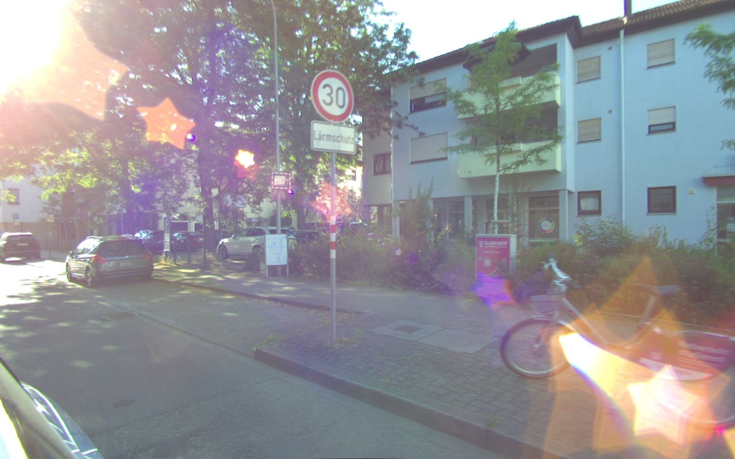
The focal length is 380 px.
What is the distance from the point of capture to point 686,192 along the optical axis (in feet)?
50.7

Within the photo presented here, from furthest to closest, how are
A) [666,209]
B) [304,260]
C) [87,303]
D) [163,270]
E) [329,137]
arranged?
[666,209] → [163,270] → [304,260] → [87,303] → [329,137]

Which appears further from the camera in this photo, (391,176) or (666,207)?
(391,176)

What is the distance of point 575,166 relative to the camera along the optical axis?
58.5 feet

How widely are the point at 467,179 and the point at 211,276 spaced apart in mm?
12845

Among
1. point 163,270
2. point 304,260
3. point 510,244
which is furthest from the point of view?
point 163,270

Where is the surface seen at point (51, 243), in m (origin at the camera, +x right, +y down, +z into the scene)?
(-31.73, 1.53, 39.05)

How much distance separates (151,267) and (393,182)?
1315cm

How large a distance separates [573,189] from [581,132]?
2.57 metres

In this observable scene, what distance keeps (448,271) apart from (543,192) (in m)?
12.8

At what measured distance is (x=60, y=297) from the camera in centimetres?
902

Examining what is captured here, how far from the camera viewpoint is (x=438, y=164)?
65.1 ft

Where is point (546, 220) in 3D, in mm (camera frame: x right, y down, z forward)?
(9009, -339, 18627)

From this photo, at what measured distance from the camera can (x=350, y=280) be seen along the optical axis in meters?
9.33

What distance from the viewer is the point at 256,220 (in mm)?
14981

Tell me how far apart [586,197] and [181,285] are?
1722 cm

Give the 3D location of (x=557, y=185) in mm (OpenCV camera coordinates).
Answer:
(8447, -1796, 16466)

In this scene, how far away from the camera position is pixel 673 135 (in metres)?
15.7

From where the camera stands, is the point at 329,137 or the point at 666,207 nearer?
the point at 329,137

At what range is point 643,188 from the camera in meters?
16.3

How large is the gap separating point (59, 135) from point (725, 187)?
2354 cm

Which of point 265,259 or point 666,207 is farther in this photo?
point 666,207

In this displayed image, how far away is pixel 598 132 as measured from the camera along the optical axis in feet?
56.8
